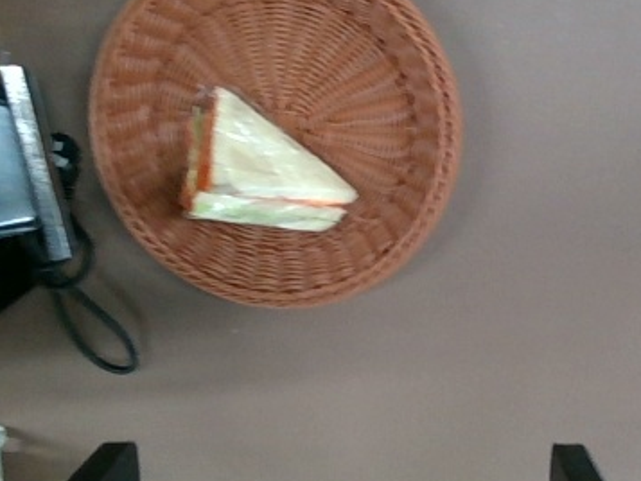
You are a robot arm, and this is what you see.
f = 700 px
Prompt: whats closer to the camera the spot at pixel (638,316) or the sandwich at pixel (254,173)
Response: The sandwich at pixel (254,173)

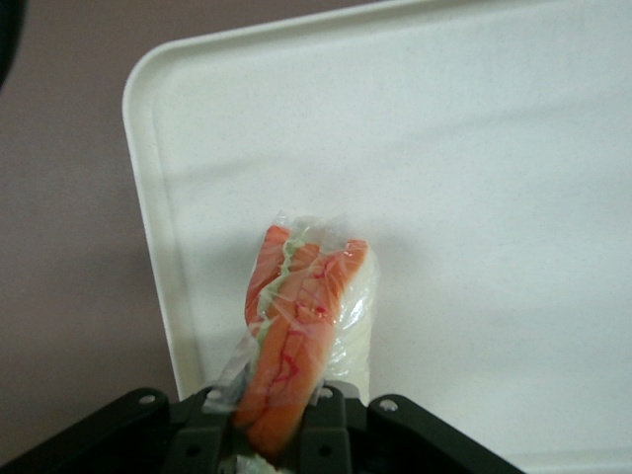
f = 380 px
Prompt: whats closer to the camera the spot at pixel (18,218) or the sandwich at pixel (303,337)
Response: The sandwich at pixel (303,337)

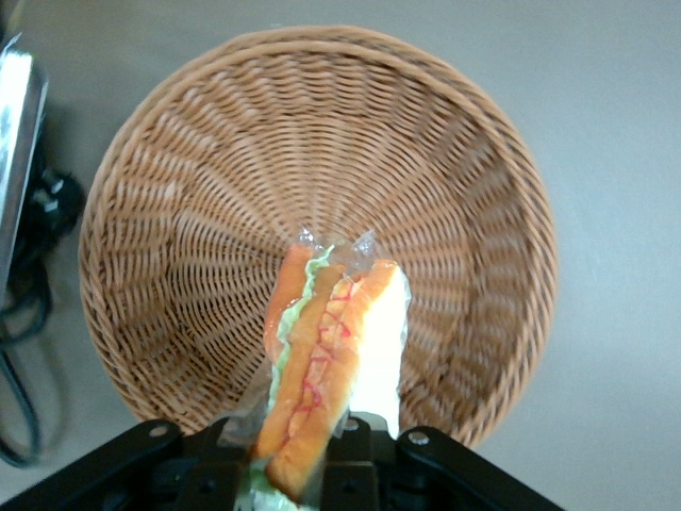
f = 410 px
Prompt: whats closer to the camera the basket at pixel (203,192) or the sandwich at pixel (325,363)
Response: The sandwich

